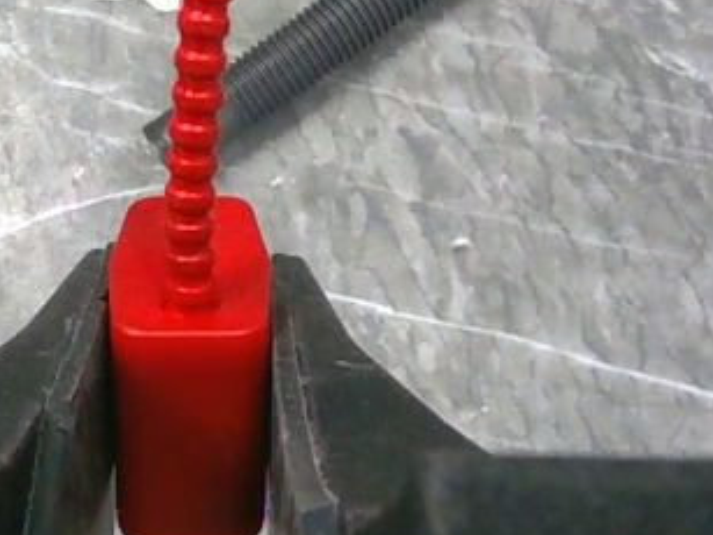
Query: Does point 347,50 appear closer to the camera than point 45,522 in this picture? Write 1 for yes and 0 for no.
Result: 0
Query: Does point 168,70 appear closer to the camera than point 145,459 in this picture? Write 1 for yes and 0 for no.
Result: 0
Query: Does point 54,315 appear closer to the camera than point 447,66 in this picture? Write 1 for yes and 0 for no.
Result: 1
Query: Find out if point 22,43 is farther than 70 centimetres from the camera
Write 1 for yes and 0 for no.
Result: 0
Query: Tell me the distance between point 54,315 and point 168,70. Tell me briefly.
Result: Estimated: 27.3 centimetres.
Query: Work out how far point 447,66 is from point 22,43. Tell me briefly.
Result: Approximately 16.3 centimetres.
